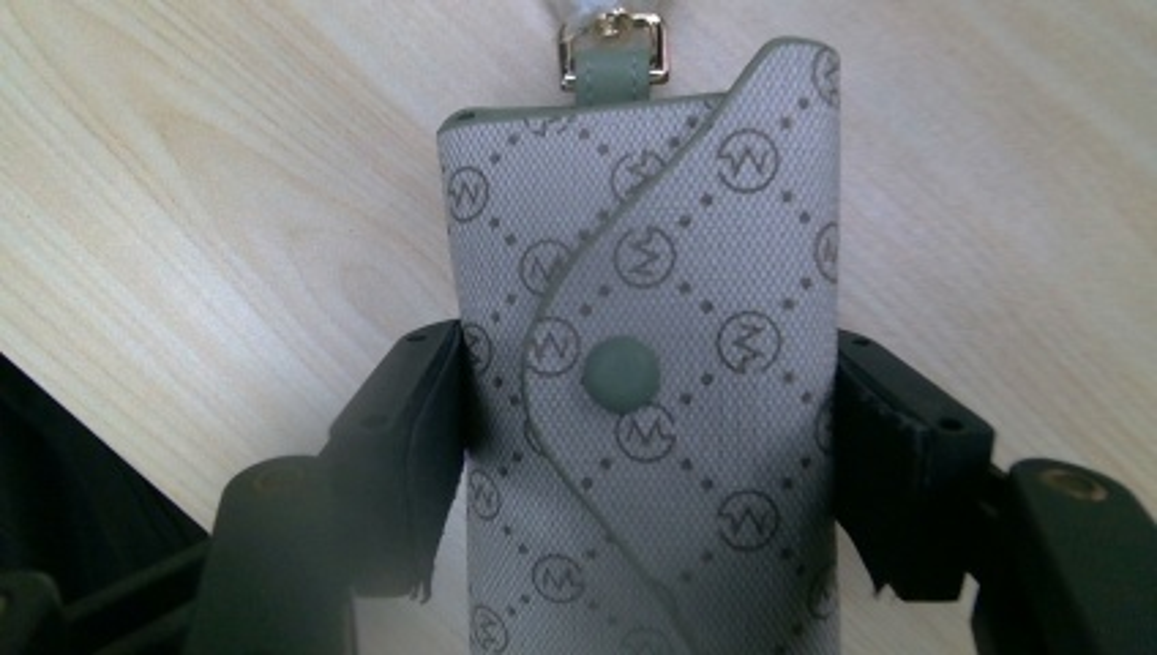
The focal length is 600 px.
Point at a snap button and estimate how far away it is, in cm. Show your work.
Location: (618, 375)
Endpoints: (589, 353), (653, 396)
Size in the image = √((653 - 589)² + (396 - 353)²) = 77 px
True size ≈ 1.0 cm
Distance = focal length · true size / size in the image = 600 · 1.0 / 77 = 7.8 cm
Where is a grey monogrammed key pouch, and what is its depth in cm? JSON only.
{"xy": [656, 397], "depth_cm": 8.0}
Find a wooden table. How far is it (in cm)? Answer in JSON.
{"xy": [206, 206], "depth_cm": 12.9}
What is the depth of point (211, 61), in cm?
12.3
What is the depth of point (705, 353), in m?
0.078
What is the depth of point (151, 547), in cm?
20.4
